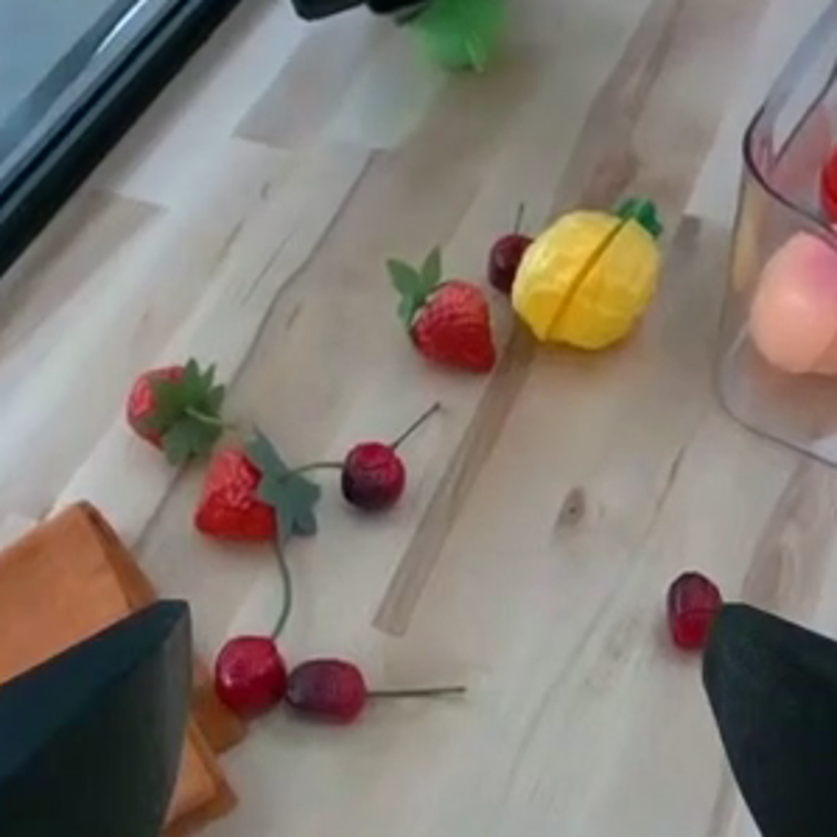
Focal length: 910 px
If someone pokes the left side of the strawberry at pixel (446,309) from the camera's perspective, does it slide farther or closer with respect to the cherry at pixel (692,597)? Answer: closer
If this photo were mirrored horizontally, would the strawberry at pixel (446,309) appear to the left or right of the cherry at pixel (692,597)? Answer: right
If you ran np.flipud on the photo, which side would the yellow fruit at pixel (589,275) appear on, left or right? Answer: right
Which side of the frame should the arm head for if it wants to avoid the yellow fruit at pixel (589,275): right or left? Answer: left
